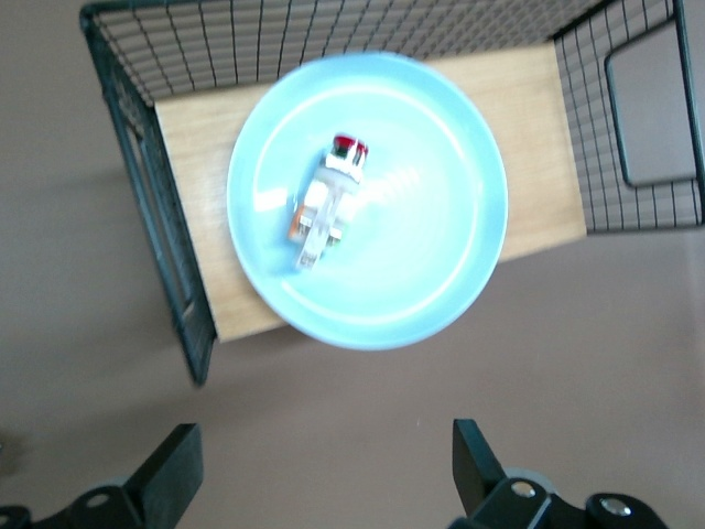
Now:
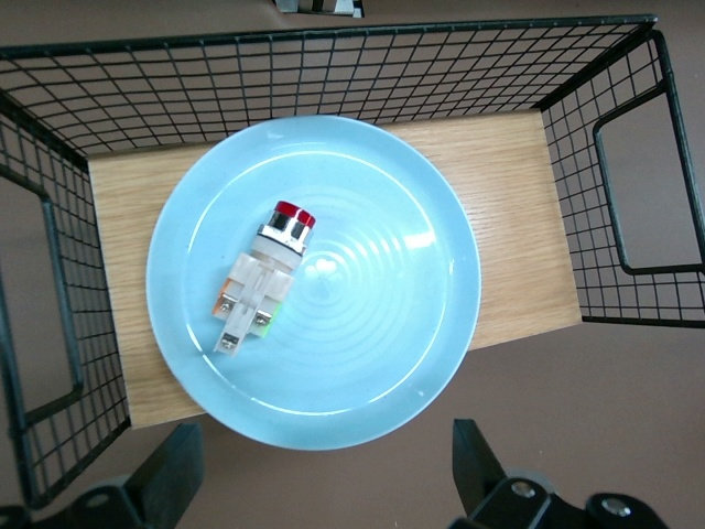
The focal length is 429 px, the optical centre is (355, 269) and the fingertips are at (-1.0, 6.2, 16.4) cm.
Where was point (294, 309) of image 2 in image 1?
[354, 231]
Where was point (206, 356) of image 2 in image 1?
[281, 275]
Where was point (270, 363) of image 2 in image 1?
[335, 279]
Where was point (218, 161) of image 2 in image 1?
[278, 99]
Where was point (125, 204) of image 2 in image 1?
[192, 143]
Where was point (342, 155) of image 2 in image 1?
[385, 90]
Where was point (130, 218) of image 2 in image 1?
[199, 157]
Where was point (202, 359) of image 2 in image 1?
[278, 278]
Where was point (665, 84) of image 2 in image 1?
[677, 15]
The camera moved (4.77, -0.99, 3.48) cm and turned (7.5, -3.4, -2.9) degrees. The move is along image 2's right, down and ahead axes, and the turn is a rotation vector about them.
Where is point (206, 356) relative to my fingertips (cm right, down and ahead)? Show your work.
Same point in image 1: (281, 275)
Lens distortion: small
Corrected for the turn = (281, 275) rotated by (-7.5, 3.4, 2.9) degrees = (305, 328)
Disparity in x = 305 - 206 = 99 px
Pixels from centre = 305 - 355 = -50 px
Depth = (focal length * move right - pixels from centre * move ahead) / disparity = (429 * 4.77 - (-50) * 3.48) / 99 = (2046.33 - (-174)) / 99 = 2220.33 / 99 = 22.4 cm
Right of the camera = (x - centre x) * depth / focal length = (206 - 355) * 22.4 / 429 = -7.8 cm
Down from the camera = (y - centre y) * depth / focal length = (356 - 269) * 22.4 / 429 = 4.5 cm
Offset = (right, down, depth) - fingertips = (-7.8, 4.5, 22.4) - (-1.0, 6.2, 16.4) = (-6.8, -1.7, 6.0) cm
Would closing now pinch that exact spot? no
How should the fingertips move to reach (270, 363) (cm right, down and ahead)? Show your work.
Same point in image 1: (335, 279)
Lens distortion: small
Corrected for the turn = (335, 279) rotated by (-7.5, 3.4, 2.9) degrees = (358, 335)
Disparity in x = 358 - 270 = 88 px
Pixels from centre = 358 - 355 = 3 px
Depth = (focal length * move right - pixels from centre * move ahead) / disparity = (429 * 4.77 - 3 * 3.48) / 88 = (2046.33 - 10.44) / 88 = 2035.89 / 88 = 23.1 cm
Right of the camera = (x - centre x) * depth / focal length = (270 - 355) * 23.1 / 429 = -4.6 cm
Down from the camera = (y - centre y) * depth / focal length = (363 - 269) * 23.1 / 429 = 5.1 cm
Offset = (right, down, depth) - fingertips = (-4.6, 5.1, 23.1) - (-1.0, 6.2, 16.4) = (-3.6, -1.1, 6.7) cm
Would closing now pinch that exact spot? no
